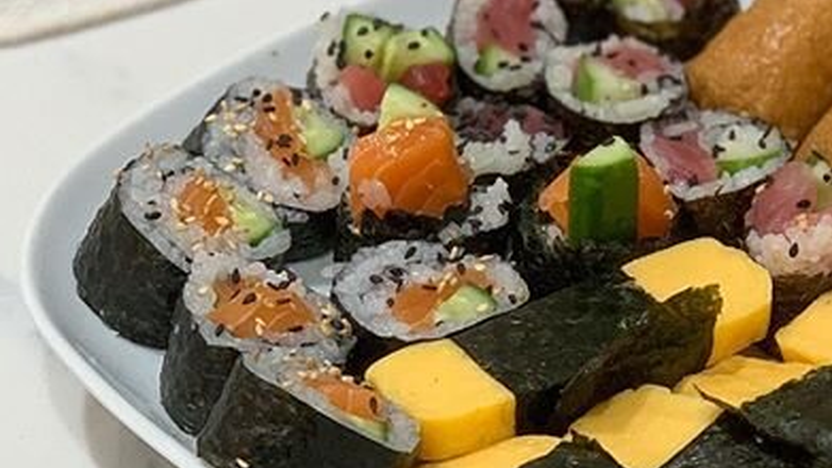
spatial distance the sushi platter at pixel (673, 286) to the nori seaweed wrapper at pixel (590, 347) = 29 millimetres
camera-to-nori seaweed wrapper at pixel (590, 347) distance = 639 millimetres
distance from camera to the sushi platter at pixel (673, 286) = 659 millimetres
